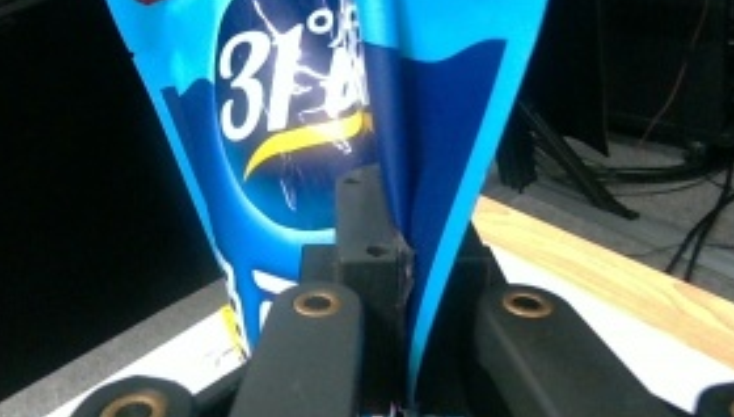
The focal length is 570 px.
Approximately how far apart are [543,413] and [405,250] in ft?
0.103

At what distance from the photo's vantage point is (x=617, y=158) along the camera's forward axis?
5.712 feet

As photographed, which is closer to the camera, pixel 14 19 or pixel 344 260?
pixel 344 260

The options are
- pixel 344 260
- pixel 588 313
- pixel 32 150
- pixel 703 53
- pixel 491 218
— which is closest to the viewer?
pixel 344 260

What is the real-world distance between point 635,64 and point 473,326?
1.700 m

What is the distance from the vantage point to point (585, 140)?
163.9 centimetres

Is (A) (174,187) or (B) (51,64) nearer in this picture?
(B) (51,64)

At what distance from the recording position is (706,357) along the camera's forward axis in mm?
445

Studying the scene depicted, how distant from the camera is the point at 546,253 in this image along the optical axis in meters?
0.615

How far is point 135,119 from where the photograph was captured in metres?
1.201

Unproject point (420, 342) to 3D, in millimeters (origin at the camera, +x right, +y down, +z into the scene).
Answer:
(7, 18, 80)

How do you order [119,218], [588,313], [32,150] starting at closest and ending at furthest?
[588,313], [32,150], [119,218]

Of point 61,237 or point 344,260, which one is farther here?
point 61,237

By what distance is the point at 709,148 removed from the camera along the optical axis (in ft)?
5.387

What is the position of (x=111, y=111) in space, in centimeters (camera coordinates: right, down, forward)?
(-54.1, -20.5, 116.5)

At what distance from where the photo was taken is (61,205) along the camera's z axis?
120.3 centimetres

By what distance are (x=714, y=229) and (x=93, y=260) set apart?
149.9 centimetres

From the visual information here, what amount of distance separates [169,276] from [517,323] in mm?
1474

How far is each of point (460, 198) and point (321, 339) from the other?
0.078 feet

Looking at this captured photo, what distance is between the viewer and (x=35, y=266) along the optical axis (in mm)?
1235

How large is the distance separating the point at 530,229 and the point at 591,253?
0.076 meters

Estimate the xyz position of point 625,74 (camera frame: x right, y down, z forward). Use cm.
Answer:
(71.0, -37.0, 160.1)

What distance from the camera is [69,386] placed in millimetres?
1492
